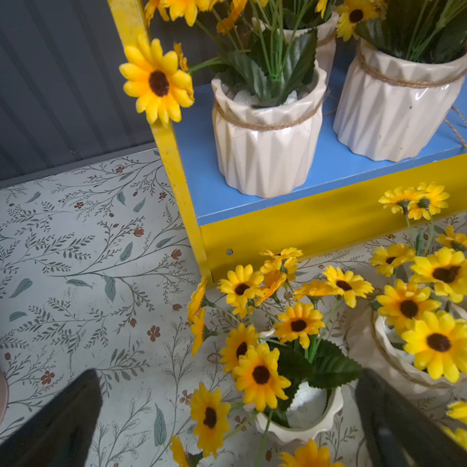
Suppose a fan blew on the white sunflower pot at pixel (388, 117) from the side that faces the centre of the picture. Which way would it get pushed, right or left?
right
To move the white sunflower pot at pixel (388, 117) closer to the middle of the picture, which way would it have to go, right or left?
left
